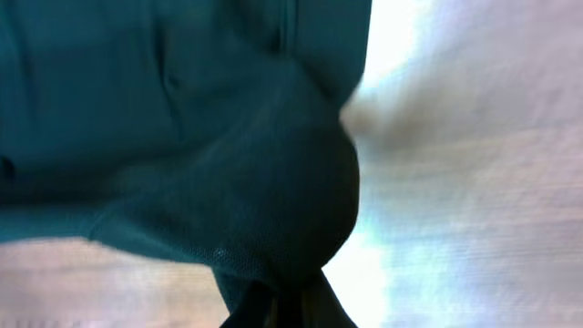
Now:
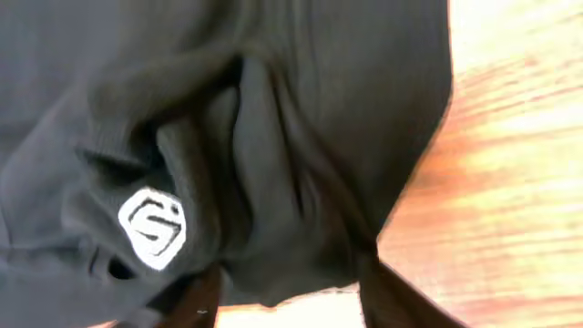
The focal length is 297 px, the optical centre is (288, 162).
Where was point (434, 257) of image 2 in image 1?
[394, 203]
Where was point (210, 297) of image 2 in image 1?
on the gripper
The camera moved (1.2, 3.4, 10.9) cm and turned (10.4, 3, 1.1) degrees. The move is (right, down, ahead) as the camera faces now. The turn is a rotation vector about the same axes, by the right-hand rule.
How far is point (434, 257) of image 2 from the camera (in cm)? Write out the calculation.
Match in image 1: (394, 203)
Lens distortion: small
Corrected for the turn = (394, 203) rotated by (-10.4, -3, -1.1) degrees = (382, 257)
Disparity in x = 382 - 434 = -52 px
Pixels from centre = 382 - 288 = 94 px
Depth = (focal length · move right - pixels from centre · move ahead) / disparity = (297 · 1.2 - 94 · 10.9) / (-52) = (356.4 - 1024.6) / (-52) = -668.2 / (-52) = 12.9 cm
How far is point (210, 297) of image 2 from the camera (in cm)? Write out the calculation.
Match in image 1: it moves with the camera, so can't triangulate
Estimated depth ≈ 8.3 cm
